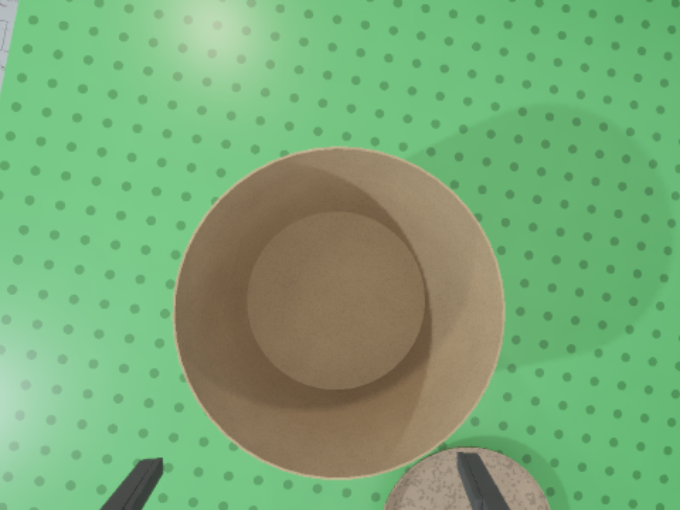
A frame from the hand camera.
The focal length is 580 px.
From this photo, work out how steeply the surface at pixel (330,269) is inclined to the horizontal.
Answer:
0 degrees
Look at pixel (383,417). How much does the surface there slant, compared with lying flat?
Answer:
83 degrees
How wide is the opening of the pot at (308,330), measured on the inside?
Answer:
19 cm
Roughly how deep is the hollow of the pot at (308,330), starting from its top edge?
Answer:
17 cm
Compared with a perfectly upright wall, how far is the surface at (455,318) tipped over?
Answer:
7 degrees
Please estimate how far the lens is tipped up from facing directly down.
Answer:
3 degrees
